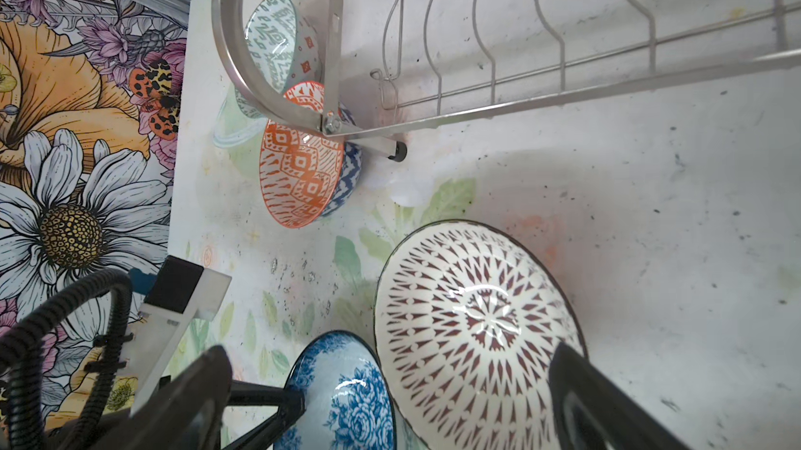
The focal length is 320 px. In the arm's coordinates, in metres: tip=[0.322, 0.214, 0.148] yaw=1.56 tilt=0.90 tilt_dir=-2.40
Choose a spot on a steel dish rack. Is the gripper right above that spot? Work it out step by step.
Steel dish rack: at (476, 91)
Where the gripper would land: (521, 297)
Gap right in the picture ≈ -0.030 m
Gap up in the picture ≈ 0.128 m
Picture right, in the arm's axes = (cos(yaw), sin(yaw)) = (cos(1.56), sin(1.56)) = (0.011, 1.000)
Picture up, in the arm's axes = (-sin(yaw), cos(yaw)) = (-1.000, 0.011)
Move = gap right × picture right + gap up × picture up = -0.030 × (0.011, 1.000) + 0.128 × (-1.000, 0.011) = (-0.128, -0.029) m
Goal = tip + move = (0.322, 0.214) + (-0.128, -0.029) = (0.194, 0.185) m
Length of the move = √((-0.128)² + (-0.029)²) = 0.131 m
Lined up (within 0.02 m)? 0.131 ≥ 0.02, so no
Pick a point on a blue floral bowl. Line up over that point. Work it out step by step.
Blue floral bowl: at (347, 419)
Where the gripper would land: (521, 297)
Gap right in the picture ≈ -0.130 m
Gap up in the picture ≈ -0.095 m
Picture right, in the arm's axes = (cos(yaw), sin(yaw)) = (cos(1.56), sin(1.56)) = (0.011, 1.000)
Picture up, in the arm's axes = (-sin(yaw), cos(yaw)) = (-1.000, 0.011)
Move = gap right × picture right + gap up × picture up = -0.130 × (0.011, 1.000) + (-0.095) × (-1.000, 0.011) = (0.094, -0.131) m
Goal = tip + move = (0.322, 0.214) + (0.094, -0.131) = (0.416, 0.083) m
Length of the move = √(0.094² + (-0.131)²) = 0.161 m
Lined up to begin with (within 0.02 m)? 0.161 ≥ 0.02, so no
